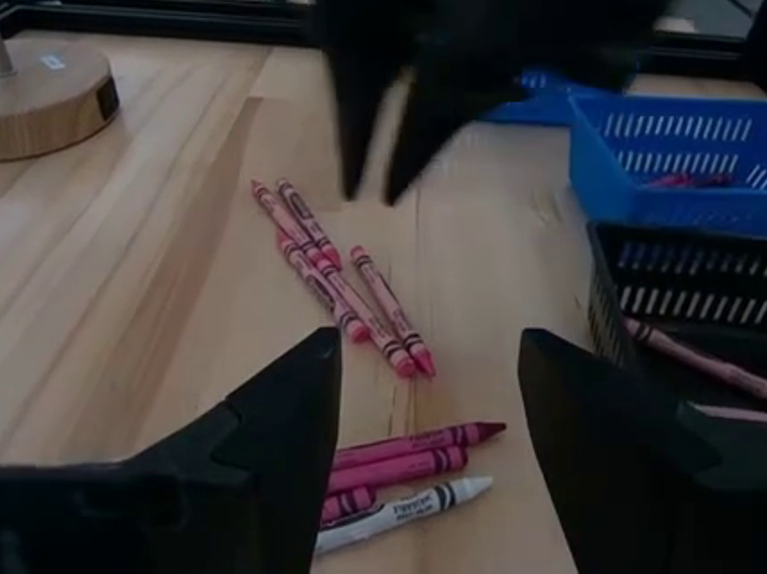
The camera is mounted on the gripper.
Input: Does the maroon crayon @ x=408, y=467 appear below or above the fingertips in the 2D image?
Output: below
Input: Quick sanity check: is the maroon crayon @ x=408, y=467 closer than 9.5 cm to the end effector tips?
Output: no
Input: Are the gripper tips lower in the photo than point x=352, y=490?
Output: no
